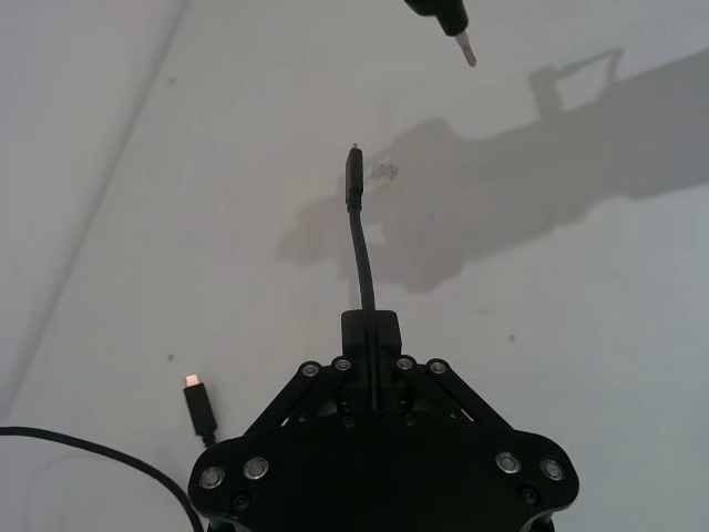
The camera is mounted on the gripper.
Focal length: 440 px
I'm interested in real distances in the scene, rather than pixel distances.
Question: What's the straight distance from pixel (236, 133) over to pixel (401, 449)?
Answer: 36.5 centimeters

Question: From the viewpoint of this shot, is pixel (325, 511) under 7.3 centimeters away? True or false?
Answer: false

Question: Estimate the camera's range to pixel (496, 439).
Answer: 11.3 centimeters

